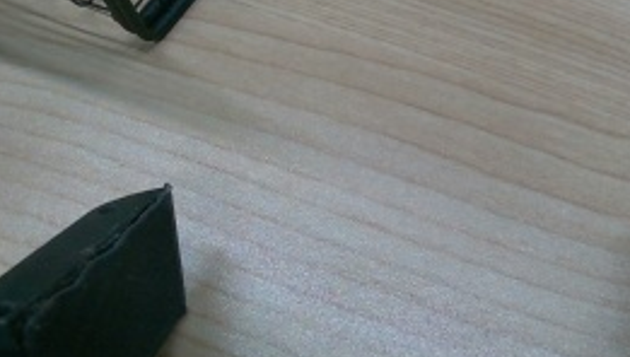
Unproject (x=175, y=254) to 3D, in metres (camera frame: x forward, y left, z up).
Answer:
(0.086, 0.021, -0.012)

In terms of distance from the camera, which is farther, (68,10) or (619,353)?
(68,10)

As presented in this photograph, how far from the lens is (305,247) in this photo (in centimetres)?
10.2

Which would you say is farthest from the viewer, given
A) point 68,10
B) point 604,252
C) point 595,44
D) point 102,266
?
point 68,10

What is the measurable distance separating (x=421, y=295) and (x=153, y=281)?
0.046m

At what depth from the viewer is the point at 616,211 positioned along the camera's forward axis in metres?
0.097

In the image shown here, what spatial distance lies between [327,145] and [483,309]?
0.150ft

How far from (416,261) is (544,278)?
0.079 feet

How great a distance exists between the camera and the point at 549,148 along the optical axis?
105 millimetres

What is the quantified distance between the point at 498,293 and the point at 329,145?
0.149 ft

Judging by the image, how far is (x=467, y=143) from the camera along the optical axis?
0.108 meters

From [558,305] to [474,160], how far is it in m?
0.033

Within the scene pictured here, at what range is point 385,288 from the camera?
0.317 ft

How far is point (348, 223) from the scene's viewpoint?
0.103 m

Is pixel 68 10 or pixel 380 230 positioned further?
pixel 68 10

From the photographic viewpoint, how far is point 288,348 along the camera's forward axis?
9.4cm

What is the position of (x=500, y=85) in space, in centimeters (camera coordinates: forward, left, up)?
(11.3, -4.2, 2.1)

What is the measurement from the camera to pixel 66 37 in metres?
0.133

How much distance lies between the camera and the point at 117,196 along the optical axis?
0.113m

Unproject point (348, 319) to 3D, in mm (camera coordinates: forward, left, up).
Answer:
(95, -6, -26)

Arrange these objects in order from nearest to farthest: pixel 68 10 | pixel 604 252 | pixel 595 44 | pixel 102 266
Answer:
pixel 102 266 → pixel 604 252 → pixel 595 44 → pixel 68 10
